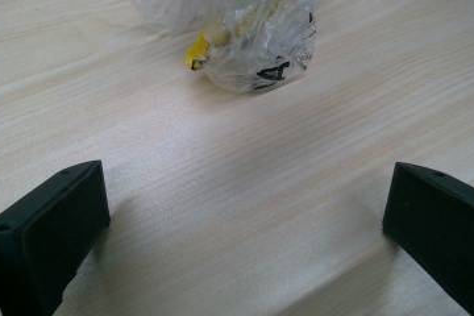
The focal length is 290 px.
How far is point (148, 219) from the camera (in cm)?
9.7
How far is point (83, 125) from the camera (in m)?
0.114
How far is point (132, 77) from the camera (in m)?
0.124
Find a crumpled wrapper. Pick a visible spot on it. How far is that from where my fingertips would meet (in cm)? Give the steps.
Where the fingertips would meet: pixel (244, 177), depth: about 11.4 cm
Crumpled wrapper: pixel (250, 40), depth: about 10.2 cm
Ahead = object depth - fingertip depth = 10.2 - 11.4 = -1.2 cm
Right of the fingertips: about 0.1 cm
Down from the fingertips: about -5.0 cm
Total distance = sqrt(ahead^2 + right^2 + down^2) = sqrt((-1.2)^2 + 0.1^2 + (-5.0)^2) = 5.1 cm
